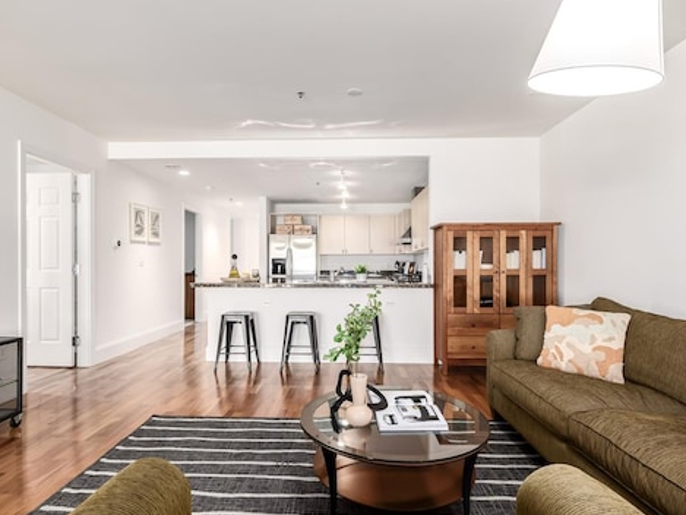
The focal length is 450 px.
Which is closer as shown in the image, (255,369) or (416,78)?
(416,78)

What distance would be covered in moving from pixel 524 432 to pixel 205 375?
3.15 metres

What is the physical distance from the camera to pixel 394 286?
5.34 metres

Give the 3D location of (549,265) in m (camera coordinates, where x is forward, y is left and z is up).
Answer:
(4.78, -2.13, -0.09)

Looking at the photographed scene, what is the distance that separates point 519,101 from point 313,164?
2.56 metres

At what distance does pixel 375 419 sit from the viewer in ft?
7.15

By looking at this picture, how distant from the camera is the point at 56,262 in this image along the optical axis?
4931mm

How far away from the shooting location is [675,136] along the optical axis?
3050 millimetres

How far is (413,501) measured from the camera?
1.88m

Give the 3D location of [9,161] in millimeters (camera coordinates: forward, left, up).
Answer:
(3770, 2821, 809)

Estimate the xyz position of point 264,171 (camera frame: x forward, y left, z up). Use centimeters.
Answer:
(620, 108, 117)

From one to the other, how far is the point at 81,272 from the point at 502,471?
4.60 m

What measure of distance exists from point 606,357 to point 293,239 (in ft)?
21.0

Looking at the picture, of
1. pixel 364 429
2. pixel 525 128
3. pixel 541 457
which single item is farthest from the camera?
pixel 525 128

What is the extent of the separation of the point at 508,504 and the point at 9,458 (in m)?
2.82

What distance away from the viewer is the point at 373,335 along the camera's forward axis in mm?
5321

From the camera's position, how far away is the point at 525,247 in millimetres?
4783

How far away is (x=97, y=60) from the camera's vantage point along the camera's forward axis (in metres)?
3.18

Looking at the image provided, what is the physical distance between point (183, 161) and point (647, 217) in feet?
15.7

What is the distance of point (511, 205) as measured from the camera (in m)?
5.33

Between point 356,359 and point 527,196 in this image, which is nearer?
point 356,359

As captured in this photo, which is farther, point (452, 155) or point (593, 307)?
point (452, 155)

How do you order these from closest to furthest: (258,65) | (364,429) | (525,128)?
(364,429), (258,65), (525,128)
